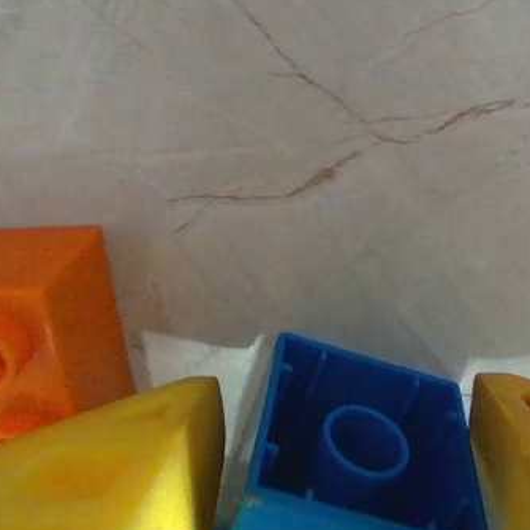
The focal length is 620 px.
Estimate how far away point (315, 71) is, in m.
0.086
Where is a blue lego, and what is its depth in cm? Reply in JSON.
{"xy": [380, 440], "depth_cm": 8.7}
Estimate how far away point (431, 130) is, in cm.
8.8
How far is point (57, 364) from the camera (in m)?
0.083
